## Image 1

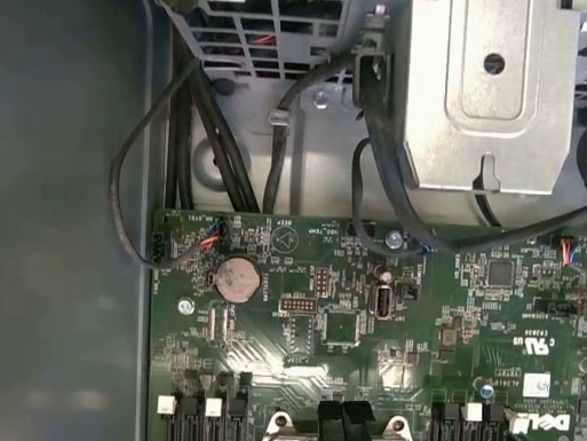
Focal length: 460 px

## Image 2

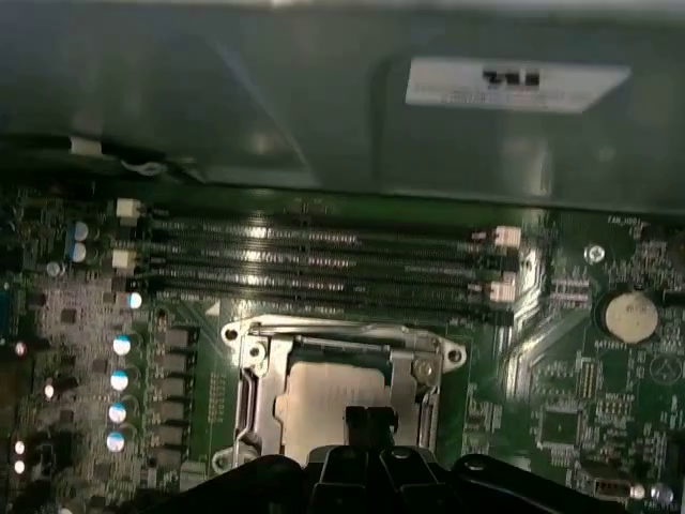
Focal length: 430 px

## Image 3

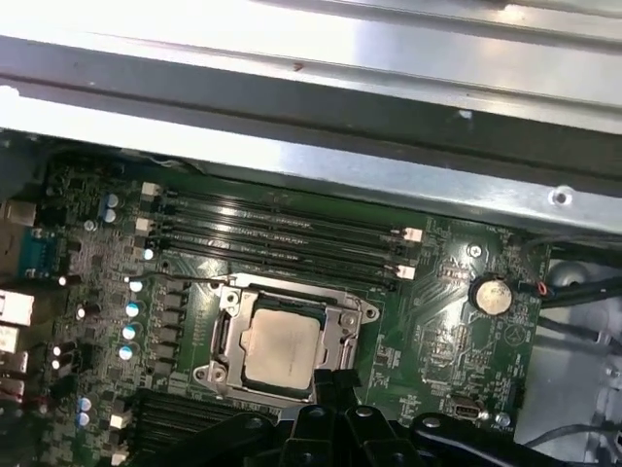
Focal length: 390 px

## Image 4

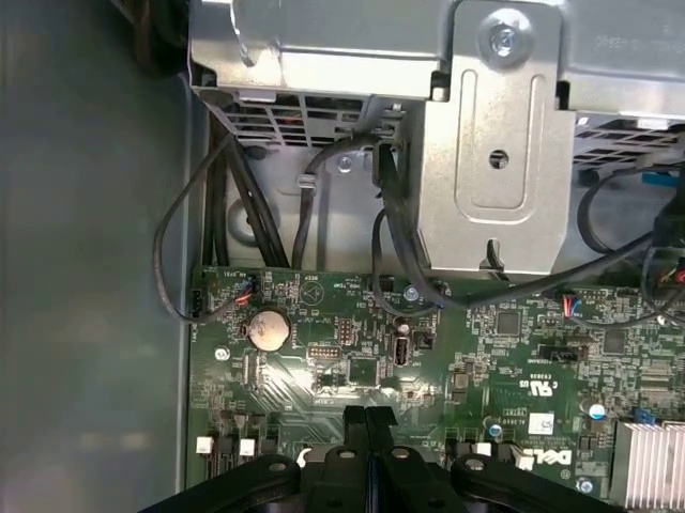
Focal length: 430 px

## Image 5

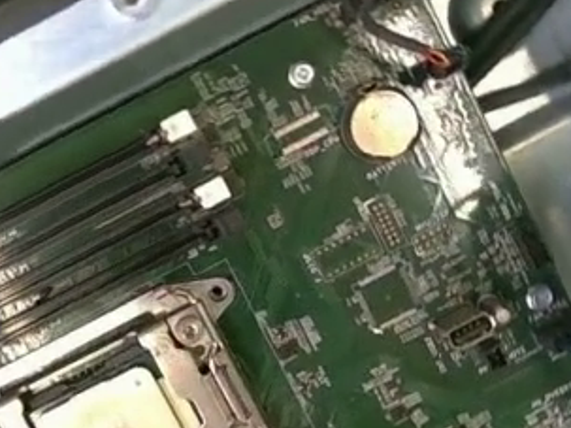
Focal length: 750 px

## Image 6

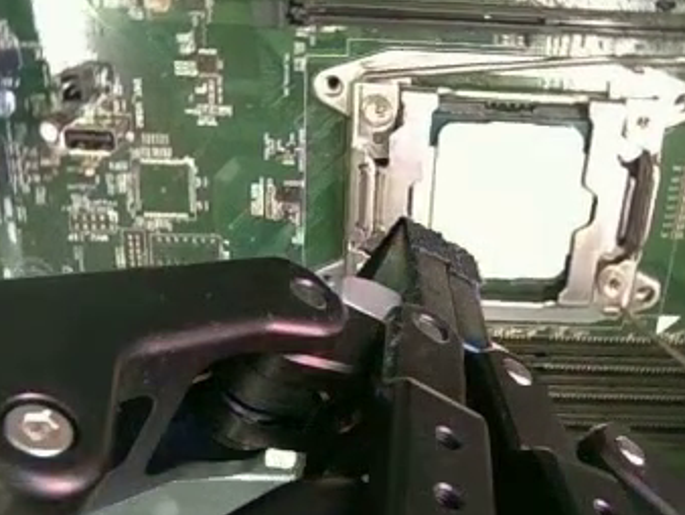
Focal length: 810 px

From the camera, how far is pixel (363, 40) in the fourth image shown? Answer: 13.1 centimetres
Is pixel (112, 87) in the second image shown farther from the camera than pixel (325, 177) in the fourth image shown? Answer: No
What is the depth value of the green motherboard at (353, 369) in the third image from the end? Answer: 22.1 centimetres
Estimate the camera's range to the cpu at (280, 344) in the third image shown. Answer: 22.5 centimetres
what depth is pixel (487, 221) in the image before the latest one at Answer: 24.1 centimetres
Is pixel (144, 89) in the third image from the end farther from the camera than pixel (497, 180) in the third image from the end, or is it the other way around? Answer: Pixel (144, 89) in the third image from the end
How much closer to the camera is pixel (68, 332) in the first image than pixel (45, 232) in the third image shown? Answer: 9.2 centimetres
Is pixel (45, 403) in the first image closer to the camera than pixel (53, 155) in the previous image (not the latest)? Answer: Yes
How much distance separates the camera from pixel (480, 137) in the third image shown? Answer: 7.6 centimetres
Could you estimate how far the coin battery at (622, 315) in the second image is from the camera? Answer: 16.7 centimetres
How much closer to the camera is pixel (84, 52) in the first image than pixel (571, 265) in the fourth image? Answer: 8.3 centimetres
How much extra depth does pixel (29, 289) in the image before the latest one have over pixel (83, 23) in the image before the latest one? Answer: 14.7 centimetres
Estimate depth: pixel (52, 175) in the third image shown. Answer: 23.6 centimetres
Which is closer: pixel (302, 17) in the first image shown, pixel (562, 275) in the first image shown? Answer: Pixel (302, 17) in the first image shown
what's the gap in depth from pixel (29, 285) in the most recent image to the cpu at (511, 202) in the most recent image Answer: 13.2 centimetres
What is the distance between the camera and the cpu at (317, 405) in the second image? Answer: 17.5 centimetres
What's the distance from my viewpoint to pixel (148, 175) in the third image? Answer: 23.4 centimetres
